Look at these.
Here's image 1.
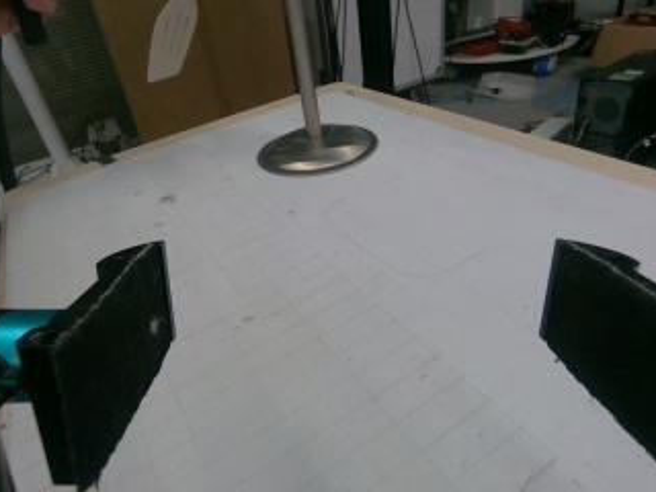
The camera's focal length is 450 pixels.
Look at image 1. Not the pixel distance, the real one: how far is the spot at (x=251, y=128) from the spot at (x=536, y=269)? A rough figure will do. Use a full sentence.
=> The real-world distance between the spot at (x=251, y=128) and the spot at (x=536, y=269) is approximately 19 inches.
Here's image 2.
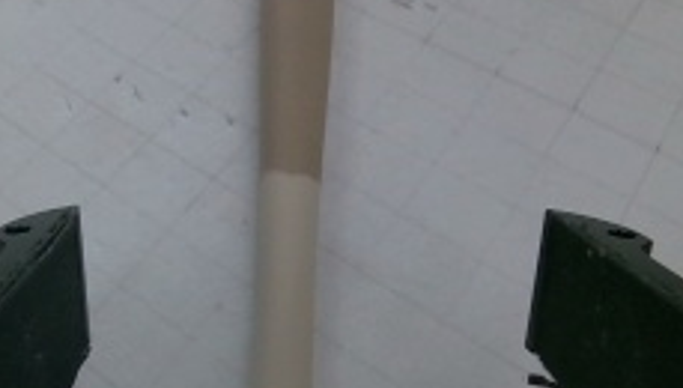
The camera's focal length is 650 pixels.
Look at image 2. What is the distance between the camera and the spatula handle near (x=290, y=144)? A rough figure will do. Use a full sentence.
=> In camera coordinates, the spatula handle near (x=290, y=144) has a depth of 7 inches.
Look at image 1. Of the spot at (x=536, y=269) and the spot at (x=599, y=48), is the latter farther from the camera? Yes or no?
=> yes
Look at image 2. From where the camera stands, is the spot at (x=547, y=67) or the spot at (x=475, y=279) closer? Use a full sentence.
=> Looking at the spot at (x=547, y=67) and the spot at (x=475, y=279), what sits nearer the lens is the spot at (x=475, y=279).
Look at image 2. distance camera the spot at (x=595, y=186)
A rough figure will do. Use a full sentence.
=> The z-distance from the camera to the spot at (x=595, y=186) is 7 inches.
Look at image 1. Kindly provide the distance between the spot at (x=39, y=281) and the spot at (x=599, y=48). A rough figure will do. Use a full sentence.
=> The distance from the spot at (x=39, y=281) to the spot at (x=599, y=48) is 114 inches.
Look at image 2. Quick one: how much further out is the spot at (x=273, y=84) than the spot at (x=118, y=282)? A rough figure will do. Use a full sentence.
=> Measured from the camera, the spot at (x=273, y=84) sits behind the spot at (x=118, y=282) by 1 inch.
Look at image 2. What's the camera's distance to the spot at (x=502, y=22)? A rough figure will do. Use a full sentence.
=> The spot at (x=502, y=22) sits 9 inches from the camera.
